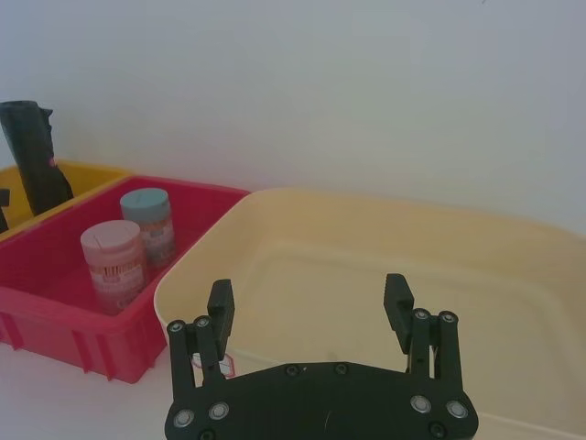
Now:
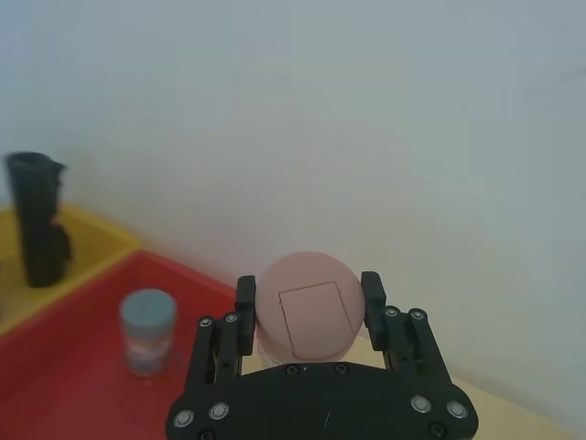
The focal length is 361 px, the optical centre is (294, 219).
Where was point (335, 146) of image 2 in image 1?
[275, 19]
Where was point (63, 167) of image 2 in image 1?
[51, 112]
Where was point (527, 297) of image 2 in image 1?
[468, 102]
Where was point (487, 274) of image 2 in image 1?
[430, 93]
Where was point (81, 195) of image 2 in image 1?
[73, 152]
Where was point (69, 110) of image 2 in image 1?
[44, 68]
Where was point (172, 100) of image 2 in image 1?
[130, 26]
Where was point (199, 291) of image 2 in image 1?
[191, 195]
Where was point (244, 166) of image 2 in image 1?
[205, 68]
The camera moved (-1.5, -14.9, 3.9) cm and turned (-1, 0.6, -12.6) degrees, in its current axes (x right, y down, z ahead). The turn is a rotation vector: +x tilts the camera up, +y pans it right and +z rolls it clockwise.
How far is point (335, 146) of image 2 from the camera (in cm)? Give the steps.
Same point in image 1: (275, 19)
Lens distortion: small
With the camera's turn undone = (275, 19) rotated by (1, -0.6, 12.6) degrees = (316, 11)
Shift in y = 11 - 146 = -135 px
Pixels from centre = 11 - 219 = -208 px
Depth = (focal length * move down - pixels from centre * move ahead) / shift = (361 * (-14.9) - (-208) * 3.9) / (-135) = (-5378.9 - (-811.2)) / (-135) = -4567.7 / (-135) = 33.8 cm
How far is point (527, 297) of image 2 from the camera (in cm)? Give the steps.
Same point in image 1: (468, 102)
Lens distortion: small
With the camera's turn undone = (468, 102) rotated by (1, -0.6, 12.6) degrees = (486, 136)
Shift in y = 136 - 297 = -161 px
Pixels from centre = 136 - 219 = -83 px
Depth = (focal length * move down - pixels from centre * move ahead) / shift = (361 * (-14.9) - (-83) * 3.9) / (-161) = (-5378.9 - (-323.7)) / (-161) = -5055.2 / (-161) = 31.4 cm
